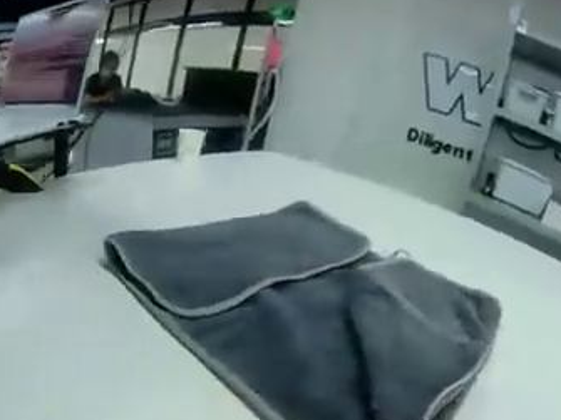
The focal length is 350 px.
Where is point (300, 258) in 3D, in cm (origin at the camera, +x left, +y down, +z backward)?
(-2.5, 5.9, -42.7)

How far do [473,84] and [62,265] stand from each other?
2.768m

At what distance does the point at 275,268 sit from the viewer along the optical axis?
391mm

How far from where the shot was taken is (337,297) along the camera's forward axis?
35.8 centimetres

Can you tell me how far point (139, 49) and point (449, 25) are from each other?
14.198 feet

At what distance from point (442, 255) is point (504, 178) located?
178.5cm

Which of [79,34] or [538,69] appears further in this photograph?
[538,69]

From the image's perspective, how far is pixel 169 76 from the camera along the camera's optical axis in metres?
4.470

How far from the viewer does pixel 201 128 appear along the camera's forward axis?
2.570m

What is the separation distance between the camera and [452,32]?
2278 mm

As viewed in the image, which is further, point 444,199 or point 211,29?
point 211,29

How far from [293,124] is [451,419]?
2833 millimetres

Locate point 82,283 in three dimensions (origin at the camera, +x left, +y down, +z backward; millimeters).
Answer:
(205, 66, -320)

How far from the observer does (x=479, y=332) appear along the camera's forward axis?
33.0cm

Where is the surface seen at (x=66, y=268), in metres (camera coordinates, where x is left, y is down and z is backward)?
(0.240, 0.052, -0.340)

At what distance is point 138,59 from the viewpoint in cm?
479.9

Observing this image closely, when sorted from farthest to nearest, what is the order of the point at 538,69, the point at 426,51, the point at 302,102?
the point at 302,102 > the point at 426,51 > the point at 538,69

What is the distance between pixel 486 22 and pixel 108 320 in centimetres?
297.0

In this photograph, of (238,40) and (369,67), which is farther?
(238,40)

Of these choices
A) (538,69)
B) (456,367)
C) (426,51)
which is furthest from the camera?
(426,51)

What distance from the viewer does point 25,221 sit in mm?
434

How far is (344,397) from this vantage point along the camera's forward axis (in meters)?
0.229

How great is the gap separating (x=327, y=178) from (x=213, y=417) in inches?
34.90
